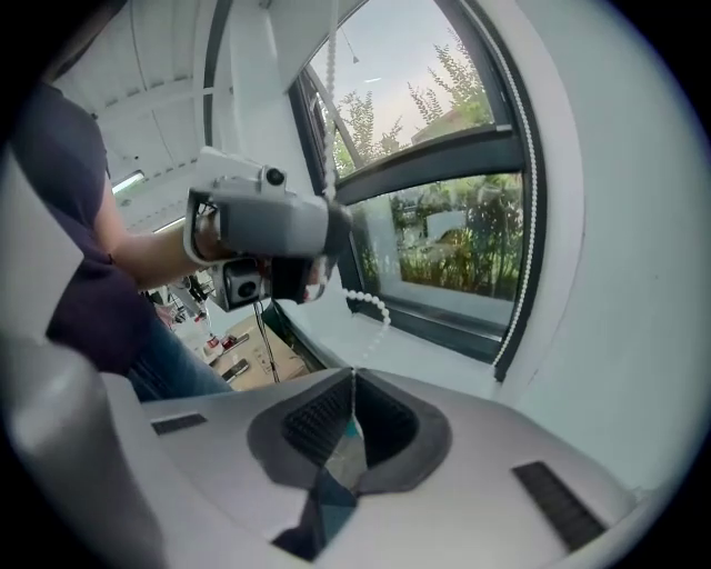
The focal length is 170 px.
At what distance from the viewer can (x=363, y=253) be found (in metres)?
0.94

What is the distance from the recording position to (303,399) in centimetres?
6.5

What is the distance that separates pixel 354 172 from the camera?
535 mm

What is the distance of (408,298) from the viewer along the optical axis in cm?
92.3

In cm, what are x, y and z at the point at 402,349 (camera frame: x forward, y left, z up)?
(65.9, -18.8, -26.3)

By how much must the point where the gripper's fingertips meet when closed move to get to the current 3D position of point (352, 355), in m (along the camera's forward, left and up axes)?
(0.603, 0.014, -0.252)

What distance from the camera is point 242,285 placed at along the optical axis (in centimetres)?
13.2

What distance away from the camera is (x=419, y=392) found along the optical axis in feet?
0.23

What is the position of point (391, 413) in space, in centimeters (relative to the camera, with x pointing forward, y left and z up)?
(6.8, -1.6, -6.1)

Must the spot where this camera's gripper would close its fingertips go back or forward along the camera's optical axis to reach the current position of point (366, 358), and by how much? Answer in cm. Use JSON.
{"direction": "forward", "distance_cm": 56.8}

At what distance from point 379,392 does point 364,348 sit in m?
0.69

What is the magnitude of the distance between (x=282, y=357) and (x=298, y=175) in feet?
2.52

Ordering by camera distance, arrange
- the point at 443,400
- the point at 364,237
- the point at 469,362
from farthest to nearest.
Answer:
the point at 364,237 > the point at 469,362 > the point at 443,400

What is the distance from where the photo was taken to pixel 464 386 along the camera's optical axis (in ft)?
1.44

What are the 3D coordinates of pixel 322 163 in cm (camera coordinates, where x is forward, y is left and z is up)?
(64.2, 15.5, 54.4)

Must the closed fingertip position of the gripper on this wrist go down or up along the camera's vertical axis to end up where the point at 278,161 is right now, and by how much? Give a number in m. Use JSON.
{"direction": "up", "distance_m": 0.571}

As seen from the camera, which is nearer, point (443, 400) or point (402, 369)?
point (443, 400)

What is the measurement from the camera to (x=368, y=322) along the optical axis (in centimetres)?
86.9

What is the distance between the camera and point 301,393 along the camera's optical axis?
0.07 meters

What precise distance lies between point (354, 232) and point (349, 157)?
39.8 centimetres

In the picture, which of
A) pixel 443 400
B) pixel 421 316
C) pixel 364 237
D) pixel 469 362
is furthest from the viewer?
pixel 364 237

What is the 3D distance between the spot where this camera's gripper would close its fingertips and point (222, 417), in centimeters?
7.8

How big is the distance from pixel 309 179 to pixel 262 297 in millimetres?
707

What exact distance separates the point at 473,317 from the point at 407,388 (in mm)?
732

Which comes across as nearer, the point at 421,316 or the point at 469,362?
the point at 469,362

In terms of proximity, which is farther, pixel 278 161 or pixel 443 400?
pixel 278 161

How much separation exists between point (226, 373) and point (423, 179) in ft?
3.44
